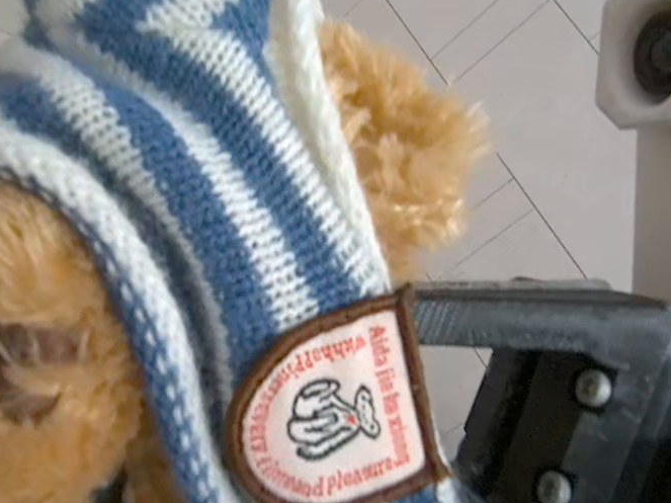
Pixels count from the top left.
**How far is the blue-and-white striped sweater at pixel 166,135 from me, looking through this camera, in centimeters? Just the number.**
10.2

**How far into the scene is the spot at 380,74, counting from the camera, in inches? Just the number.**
5.3

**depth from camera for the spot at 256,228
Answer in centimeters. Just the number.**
10.2

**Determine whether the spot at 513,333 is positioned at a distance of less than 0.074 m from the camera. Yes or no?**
No.

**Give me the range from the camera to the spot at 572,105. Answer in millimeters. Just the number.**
737

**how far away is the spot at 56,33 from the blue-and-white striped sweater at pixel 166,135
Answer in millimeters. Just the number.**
30

